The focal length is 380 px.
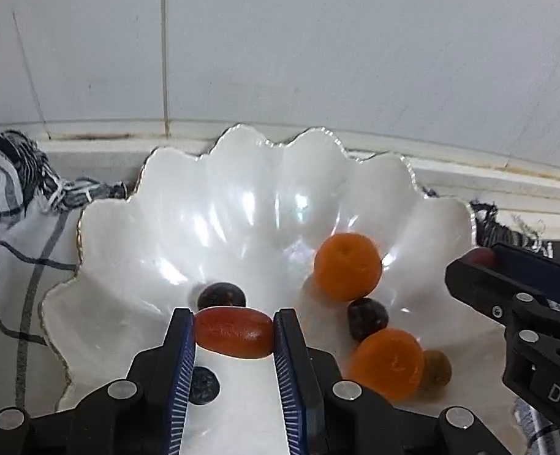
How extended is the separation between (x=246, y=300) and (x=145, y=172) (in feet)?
0.349

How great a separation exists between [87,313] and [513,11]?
0.363 metres

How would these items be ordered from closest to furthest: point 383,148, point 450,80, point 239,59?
point 239,59 < point 450,80 < point 383,148

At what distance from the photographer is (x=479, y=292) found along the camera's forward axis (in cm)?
14.5

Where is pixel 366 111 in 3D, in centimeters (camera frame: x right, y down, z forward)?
(7.2, -9.3, 29.2)

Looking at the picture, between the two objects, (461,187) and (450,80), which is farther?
(461,187)

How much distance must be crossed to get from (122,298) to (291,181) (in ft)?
0.490

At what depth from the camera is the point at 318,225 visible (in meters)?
0.288

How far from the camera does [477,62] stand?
10.17 inches

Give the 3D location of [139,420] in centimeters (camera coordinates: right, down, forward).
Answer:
(-3.0, 4.3, 7.1)

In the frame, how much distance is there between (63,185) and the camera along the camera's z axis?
256 millimetres

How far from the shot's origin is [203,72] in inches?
9.85

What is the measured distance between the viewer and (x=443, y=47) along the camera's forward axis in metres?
0.248

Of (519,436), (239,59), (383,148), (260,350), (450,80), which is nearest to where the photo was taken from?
(260,350)

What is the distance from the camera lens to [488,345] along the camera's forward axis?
219mm

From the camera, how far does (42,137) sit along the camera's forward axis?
265mm

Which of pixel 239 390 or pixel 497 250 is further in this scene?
pixel 239 390

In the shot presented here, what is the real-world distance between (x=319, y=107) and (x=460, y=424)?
0.258 m

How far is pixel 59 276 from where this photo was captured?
0.239 meters

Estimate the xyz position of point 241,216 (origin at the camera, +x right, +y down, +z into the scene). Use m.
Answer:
(-0.028, -0.008, 0.268)

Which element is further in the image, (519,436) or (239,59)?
(239,59)

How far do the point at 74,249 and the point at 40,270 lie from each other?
32mm

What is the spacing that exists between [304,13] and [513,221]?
0.321m
